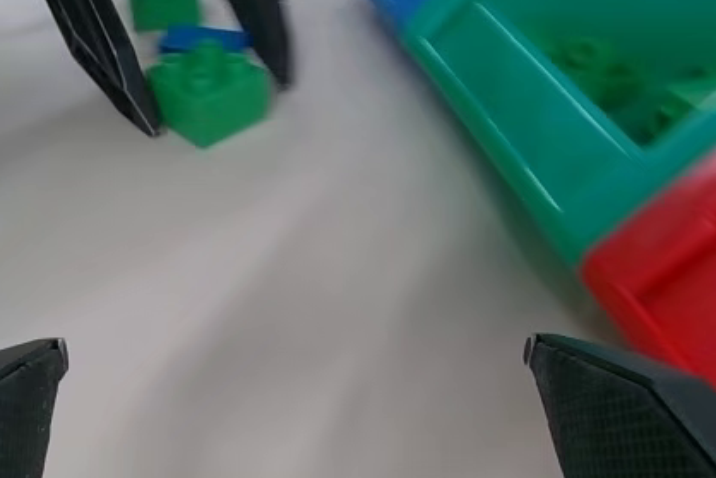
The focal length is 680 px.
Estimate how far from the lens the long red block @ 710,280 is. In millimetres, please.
143 mm

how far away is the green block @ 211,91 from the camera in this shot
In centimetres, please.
23.3 cm

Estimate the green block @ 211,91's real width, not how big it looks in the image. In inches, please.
1.6 in

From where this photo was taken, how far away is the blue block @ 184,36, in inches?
10.3 in

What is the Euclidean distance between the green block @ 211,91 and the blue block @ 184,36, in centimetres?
4.5 cm

